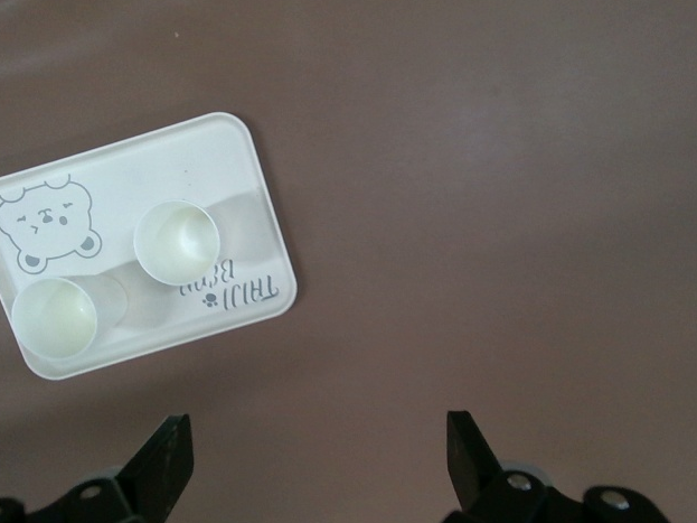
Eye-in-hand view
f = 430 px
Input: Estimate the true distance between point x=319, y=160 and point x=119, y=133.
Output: 212 millimeters.
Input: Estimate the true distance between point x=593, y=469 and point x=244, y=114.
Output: 567 millimeters.
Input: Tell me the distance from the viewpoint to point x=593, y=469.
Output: 506 millimeters.
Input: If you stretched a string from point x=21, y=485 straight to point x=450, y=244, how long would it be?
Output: 559 millimeters.
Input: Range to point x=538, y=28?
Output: 449 millimeters.
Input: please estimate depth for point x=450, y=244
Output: 473 millimeters.
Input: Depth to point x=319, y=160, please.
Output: 460 millimeters.
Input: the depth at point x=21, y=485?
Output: 492 millimeters.
